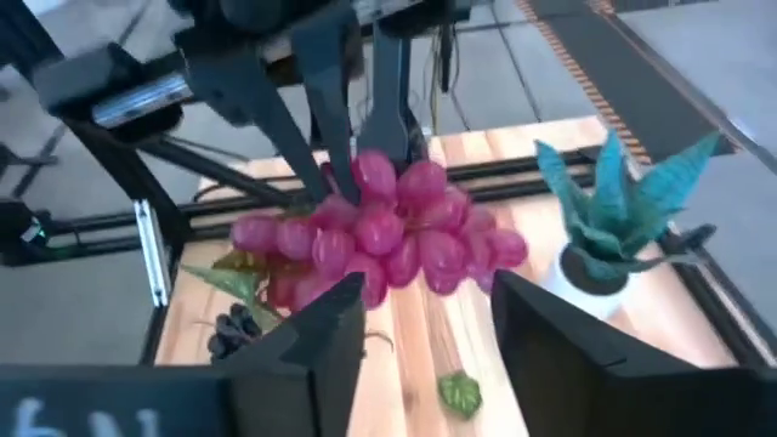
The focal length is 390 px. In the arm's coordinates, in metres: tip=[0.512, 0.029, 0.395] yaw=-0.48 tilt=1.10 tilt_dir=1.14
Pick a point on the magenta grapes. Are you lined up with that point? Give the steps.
Magenta grapes: pixel (383, 237)
Going straight down, the gripper lands: below the picture
Gap right in the picture ≈ -0.018 m
Gap up in the picture ≈ 0.044 m
Picture right, in the arm's axes = (cos(yaw), sin(yaw)) = (cos(-0.48), sin(-0.48)) = (0.887, -0.462)
Picture up, in the arm's axes = (-sin(yaw), cos(yaw)) = (0.462, 0.887)
Move = gap right × picture right + gap up × picture up = -0.018 × (0.887, -0.462) + 0.044 × (0.462, 0.887) = (0.004, 0.047) m
Goal = tip + move = (0.512, 0.029) + (0.004, 0.047) = (0.516, 0.076) m
Length of the move = √(0.004² + 0.047²) = 0.047 m
Lined up (within 0.02 m)? 0.047 ≥ 0.02, so no
